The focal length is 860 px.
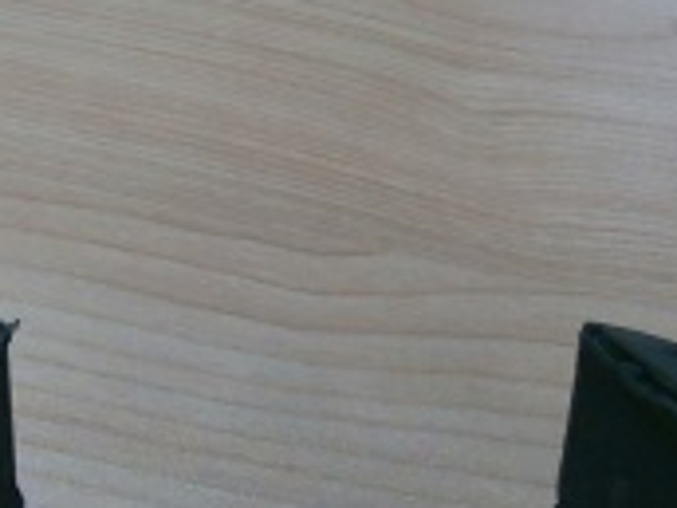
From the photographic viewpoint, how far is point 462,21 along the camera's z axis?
0.739ft

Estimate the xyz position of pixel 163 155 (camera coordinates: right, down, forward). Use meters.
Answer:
(-0.038, -0.021, 0.185)

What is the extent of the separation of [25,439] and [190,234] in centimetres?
5.4

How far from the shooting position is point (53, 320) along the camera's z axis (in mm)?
155

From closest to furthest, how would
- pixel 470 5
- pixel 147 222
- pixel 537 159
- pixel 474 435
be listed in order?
pixel 474 435 < pixel 147 222 < pixel 537 159 < pixel 470 5

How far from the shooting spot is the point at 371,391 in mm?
153

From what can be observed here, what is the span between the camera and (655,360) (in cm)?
9.1

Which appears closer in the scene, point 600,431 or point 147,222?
point 600,431

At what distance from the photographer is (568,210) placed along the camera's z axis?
0.615ft

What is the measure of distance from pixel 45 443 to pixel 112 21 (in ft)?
0.38

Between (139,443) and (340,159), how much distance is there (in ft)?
0.26

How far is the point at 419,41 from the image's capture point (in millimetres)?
218

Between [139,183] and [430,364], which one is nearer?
[430,364]

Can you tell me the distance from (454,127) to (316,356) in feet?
0.23

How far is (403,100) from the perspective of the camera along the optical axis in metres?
0.20

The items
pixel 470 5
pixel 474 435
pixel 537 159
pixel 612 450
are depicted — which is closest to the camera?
pixel 612 450

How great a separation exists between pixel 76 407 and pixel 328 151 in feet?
0.26

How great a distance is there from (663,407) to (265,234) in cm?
10.2

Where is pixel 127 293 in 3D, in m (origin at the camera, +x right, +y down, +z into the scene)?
(-0.041, 0.008, 0.161)

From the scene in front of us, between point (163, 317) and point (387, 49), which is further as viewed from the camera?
point (387, 49)

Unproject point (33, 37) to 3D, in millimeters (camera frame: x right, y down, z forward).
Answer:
(-75, -54, 207)

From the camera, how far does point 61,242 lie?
0.548 feet

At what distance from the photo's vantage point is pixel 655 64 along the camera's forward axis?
0.726 feet
